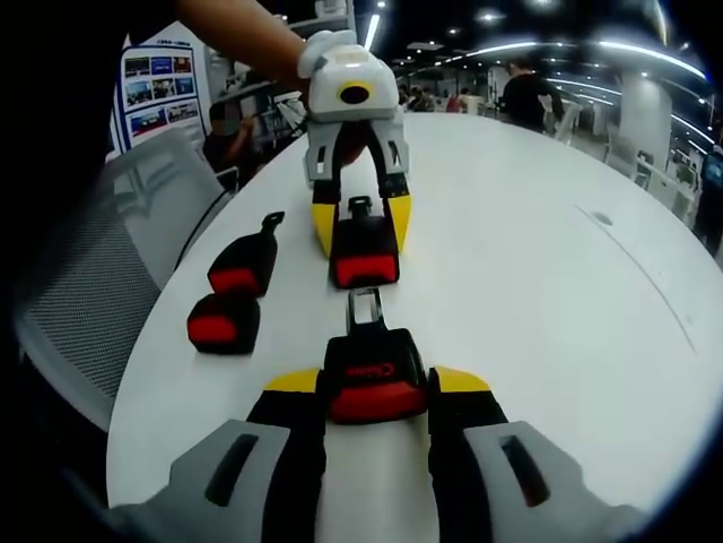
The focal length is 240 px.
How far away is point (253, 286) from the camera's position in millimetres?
176

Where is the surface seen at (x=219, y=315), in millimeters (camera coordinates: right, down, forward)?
(-100, 31, 137)

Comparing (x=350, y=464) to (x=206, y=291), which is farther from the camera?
(x=206, y=291)

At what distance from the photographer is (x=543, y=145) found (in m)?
0.580

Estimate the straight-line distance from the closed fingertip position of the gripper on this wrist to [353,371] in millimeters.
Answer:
24

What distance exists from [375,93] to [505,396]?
0.764ft

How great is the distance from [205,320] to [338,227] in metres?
0.133

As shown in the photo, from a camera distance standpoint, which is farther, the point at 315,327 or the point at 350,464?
the point at 315,327

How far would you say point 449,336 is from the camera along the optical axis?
0.490 feet

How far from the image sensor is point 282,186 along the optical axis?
1.313ft

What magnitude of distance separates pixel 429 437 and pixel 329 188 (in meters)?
0.198

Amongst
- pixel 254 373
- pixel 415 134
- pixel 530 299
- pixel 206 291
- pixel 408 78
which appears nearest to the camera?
pixel 254 373

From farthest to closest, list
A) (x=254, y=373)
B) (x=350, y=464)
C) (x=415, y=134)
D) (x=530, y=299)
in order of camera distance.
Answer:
(x=415, y=134) > (x=530, y=299) > (x=254, y=373) > (x=350, y=464)

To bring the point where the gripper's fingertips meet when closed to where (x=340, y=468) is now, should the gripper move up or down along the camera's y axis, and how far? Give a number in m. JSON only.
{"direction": "down", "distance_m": 0.041}

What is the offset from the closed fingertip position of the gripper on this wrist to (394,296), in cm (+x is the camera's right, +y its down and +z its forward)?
(1.6, -4.1, 5.5)

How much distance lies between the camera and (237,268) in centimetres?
16.8

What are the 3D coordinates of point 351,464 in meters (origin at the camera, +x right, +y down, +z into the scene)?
(-0.008, 0.100, 0.093)

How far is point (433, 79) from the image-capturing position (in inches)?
170.24

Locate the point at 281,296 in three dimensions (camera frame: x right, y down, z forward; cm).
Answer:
(-7.2, 2.3, 19.1)

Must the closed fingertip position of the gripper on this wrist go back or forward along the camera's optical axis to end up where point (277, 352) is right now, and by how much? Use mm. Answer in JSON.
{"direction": "forward", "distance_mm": 25}

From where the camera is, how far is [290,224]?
0.283 metres

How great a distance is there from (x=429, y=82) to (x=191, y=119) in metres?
5.427

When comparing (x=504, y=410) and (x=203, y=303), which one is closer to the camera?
(x=504, y=410)

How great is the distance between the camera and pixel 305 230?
0.885ft

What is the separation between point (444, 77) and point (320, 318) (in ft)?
21.060

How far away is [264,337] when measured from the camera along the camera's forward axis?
0.160 metres

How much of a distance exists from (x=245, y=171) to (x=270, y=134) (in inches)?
23.87
